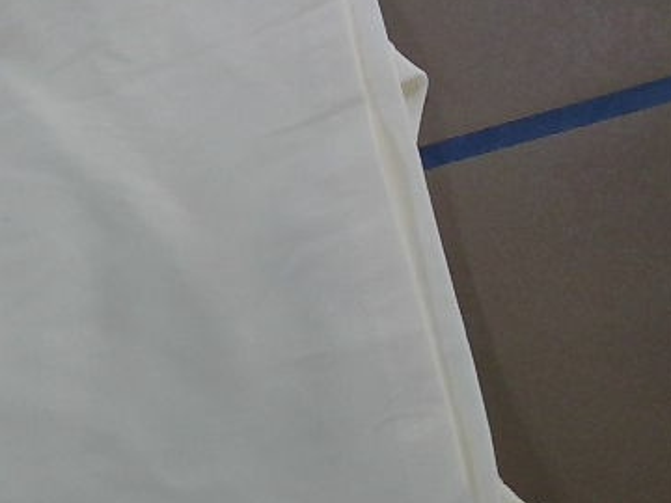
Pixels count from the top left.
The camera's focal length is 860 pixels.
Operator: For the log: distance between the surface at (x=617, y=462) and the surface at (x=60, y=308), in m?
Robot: My estimate is 0.209 m.
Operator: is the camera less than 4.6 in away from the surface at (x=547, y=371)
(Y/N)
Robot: N
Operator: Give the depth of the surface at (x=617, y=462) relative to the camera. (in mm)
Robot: Depth: 272 mm.
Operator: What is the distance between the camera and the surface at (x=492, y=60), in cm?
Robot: Approximately 33.5 cm.
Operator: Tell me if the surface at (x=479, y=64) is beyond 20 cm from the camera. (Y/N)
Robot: Y
